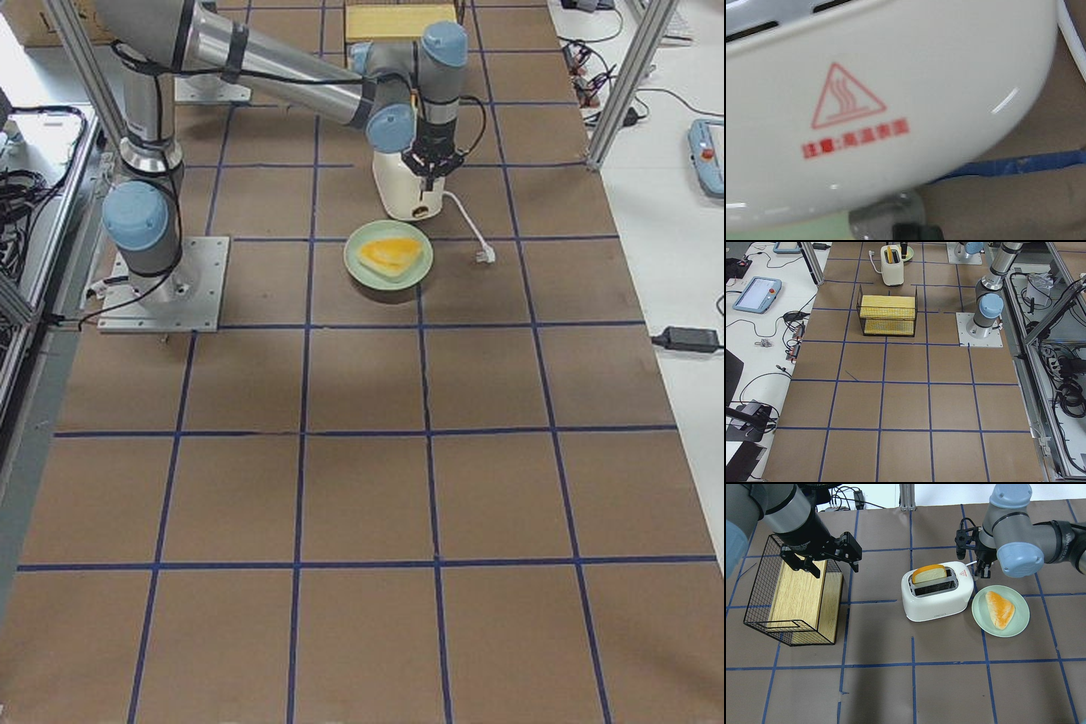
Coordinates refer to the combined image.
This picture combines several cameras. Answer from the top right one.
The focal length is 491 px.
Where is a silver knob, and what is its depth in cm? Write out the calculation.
Pixel: (879, 227)
Endpoints: (855, 239), (923, 211)
Size in pixels = √((923 - 855)² + (239 - 211)²) = 74 px
Real size ≈ 2.2 cm
Depth = focal length · real size / size in pixels = 491 · 2.2 / 74 = 14.6 cm
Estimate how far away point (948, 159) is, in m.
0.120
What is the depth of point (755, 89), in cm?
11.3
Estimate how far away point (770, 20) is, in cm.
11.4
